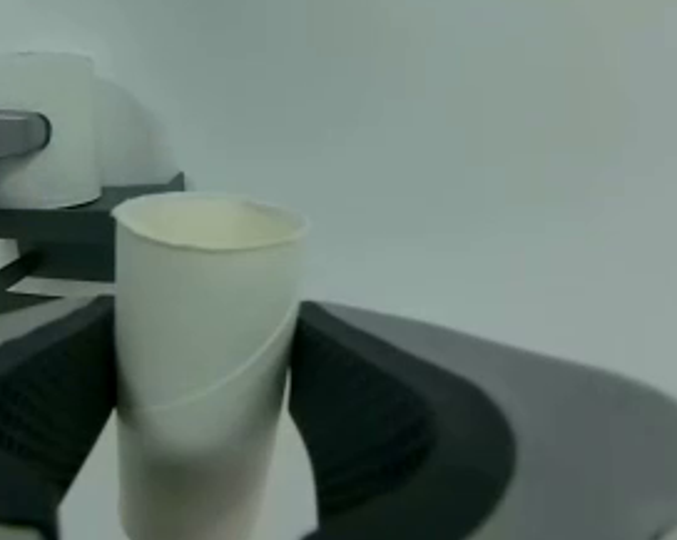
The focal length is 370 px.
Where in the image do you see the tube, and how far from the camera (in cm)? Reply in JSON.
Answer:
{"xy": [205, 347], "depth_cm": 9.2}

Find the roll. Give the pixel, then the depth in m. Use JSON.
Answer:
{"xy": [70, 162], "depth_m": 0.186}

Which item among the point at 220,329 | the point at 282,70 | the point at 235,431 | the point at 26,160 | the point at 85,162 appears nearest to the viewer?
the point at 220,329

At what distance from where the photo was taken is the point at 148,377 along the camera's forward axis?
0.098 metres

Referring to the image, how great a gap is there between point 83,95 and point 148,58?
66 mm

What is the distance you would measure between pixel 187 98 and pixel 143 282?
0.668 feet

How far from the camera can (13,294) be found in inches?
8.54

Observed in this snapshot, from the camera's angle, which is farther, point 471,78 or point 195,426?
point 471,78

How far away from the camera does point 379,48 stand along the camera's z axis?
0.244m

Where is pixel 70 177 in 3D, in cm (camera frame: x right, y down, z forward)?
(-16.3, -4.7, 19.0)

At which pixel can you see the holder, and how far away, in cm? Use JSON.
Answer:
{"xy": [68, 217], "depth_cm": 17.8}

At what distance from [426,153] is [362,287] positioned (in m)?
0.116

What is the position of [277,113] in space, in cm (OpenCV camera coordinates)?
(-3.9, -10.9, 25.2)

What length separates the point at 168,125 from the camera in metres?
0.243

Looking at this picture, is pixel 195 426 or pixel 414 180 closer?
pixel 195 426

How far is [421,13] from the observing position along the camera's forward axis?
0.780 feet

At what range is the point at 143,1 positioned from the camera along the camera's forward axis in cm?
19.5

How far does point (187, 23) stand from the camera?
0.210m

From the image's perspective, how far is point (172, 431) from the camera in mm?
108

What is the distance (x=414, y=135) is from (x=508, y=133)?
0.077 meters
